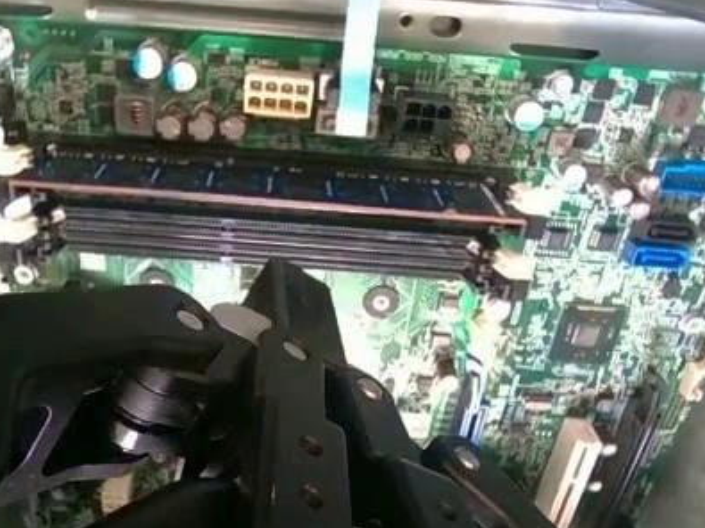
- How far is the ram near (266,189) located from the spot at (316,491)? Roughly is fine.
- Approximately 12 cm
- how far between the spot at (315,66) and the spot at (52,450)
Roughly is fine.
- Approximately 14 cm
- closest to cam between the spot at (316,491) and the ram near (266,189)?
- The spot at (316,491)
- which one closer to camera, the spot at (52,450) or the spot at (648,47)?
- The spot at (52,450)
